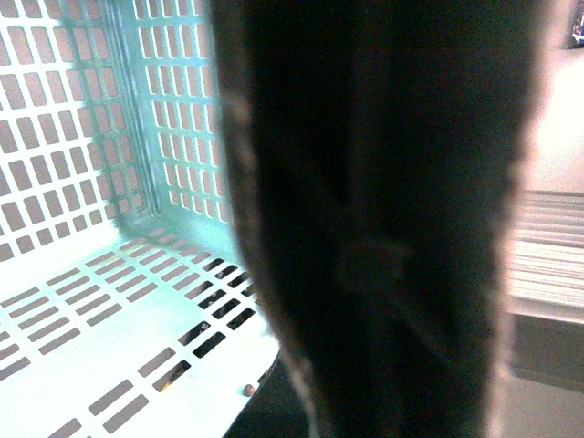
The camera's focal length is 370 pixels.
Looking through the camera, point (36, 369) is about twenty-two centimetres away.
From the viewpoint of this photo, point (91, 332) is twenty-four centimetres away.
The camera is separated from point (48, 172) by twenty-seven centimetres.
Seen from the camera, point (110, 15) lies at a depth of twenty-seven centimetres.
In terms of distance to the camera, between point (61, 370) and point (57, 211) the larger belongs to point (57, 211).
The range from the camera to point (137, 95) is thirty centimetres.
